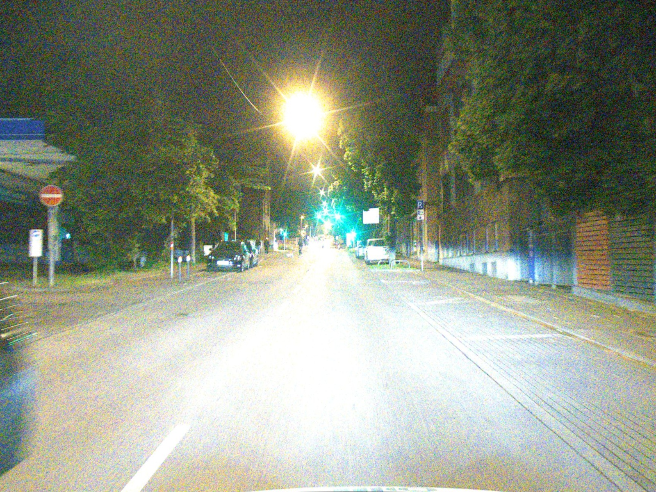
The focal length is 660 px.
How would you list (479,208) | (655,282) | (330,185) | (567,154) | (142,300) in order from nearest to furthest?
(655,282), (567,154), (142,300), (479,208), (330,185)

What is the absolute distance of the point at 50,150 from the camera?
28.3 meters

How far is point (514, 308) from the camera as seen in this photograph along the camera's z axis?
14.1 m

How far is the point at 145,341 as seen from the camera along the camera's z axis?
1000 centimetres

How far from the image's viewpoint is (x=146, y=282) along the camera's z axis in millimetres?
22593

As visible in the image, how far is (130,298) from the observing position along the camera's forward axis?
1686cm

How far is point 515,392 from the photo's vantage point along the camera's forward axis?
6.71 metres

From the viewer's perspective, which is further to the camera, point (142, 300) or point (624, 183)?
point (142, 300)

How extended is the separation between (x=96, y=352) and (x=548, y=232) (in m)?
17.3

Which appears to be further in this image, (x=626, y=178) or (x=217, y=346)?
(x=626, y=178)

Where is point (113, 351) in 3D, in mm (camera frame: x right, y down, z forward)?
(-2944, 1373, 9204)

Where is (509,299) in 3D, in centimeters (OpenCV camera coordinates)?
(433, 122, 1565)

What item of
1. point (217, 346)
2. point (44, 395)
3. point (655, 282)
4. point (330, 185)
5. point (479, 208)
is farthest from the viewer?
point (330, 185)

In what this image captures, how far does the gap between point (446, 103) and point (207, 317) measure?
2518 centimetres

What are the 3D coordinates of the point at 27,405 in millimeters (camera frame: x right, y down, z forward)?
(-2157, 1090, 4842)

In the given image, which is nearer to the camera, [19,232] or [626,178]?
[626,178]

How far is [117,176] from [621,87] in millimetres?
16682

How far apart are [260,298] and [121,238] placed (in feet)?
37.3

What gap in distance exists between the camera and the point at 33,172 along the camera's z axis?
33.9 metres

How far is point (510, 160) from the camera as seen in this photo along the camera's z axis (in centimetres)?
1464

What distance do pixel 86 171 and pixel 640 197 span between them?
707 inches

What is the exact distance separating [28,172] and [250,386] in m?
30.7

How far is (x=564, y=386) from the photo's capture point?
6886mm
